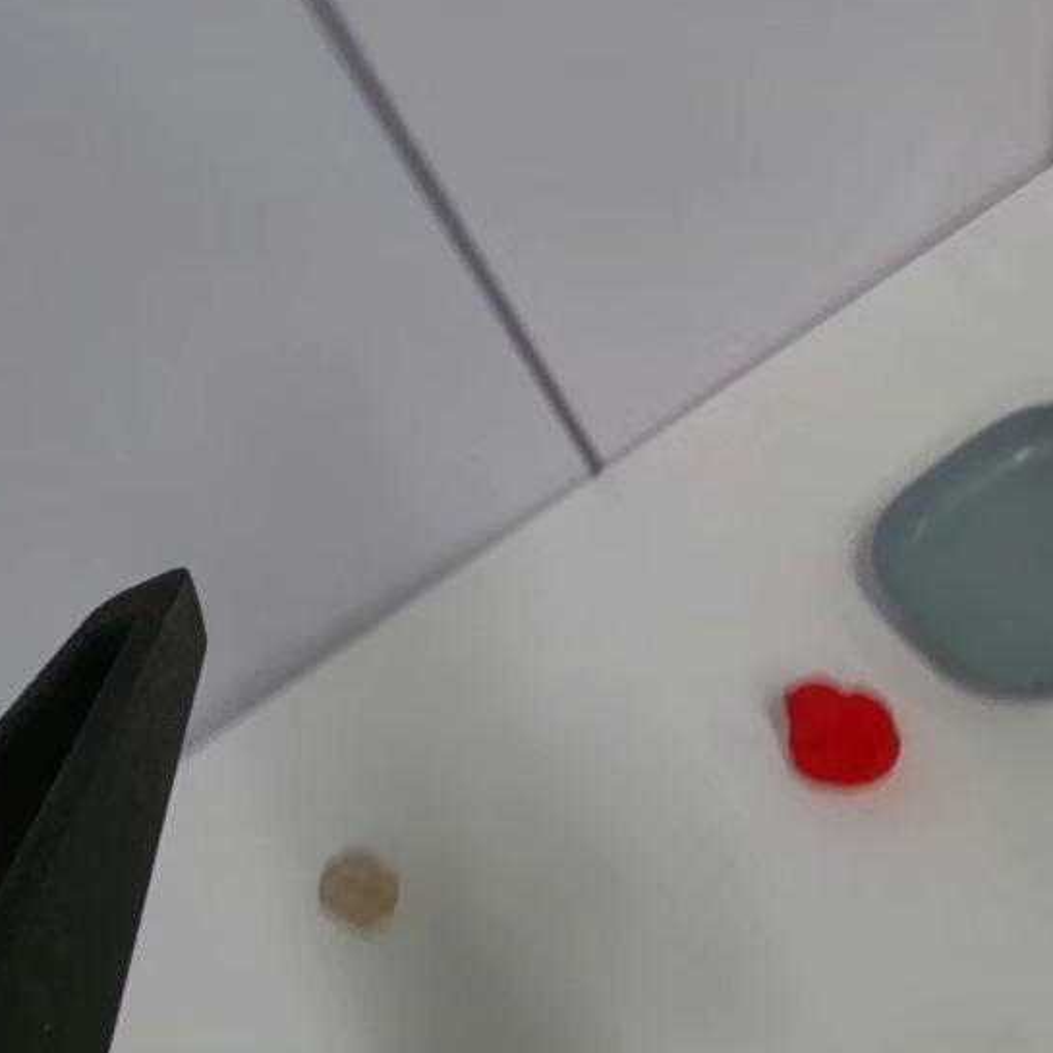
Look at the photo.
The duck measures 5.1 centimetres across.
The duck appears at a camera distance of 53.0 centimetres.
